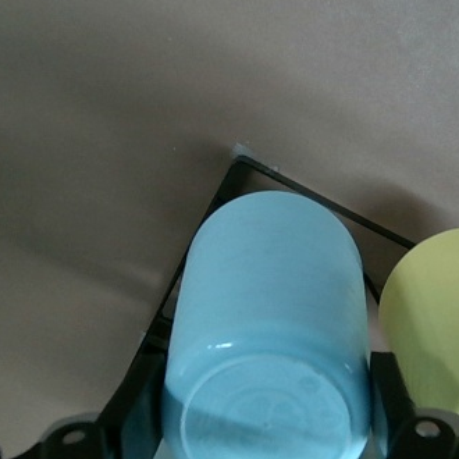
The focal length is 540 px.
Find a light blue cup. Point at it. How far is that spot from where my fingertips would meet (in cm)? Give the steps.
Where the fingertips would meet: pixel (268, 378), depth ≈ 16.4 cm
Light blue cup: pixel (264, 405), depth ≈ 13.5 cm
Ahead = object depth − fingertip depth = 13.5 − 16.4 = -2.9 cm
Right of the fingertips ≈ 0.1 cm
Down from the fingertips ≈ -0.4 cm
Total distance = √(ahead² + right² + down²) = √((-2.9)² + 0.1² + (-0.4)²) = 2.9 cm
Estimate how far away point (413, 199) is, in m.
0.308
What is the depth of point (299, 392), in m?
0.135
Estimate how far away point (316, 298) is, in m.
0.151
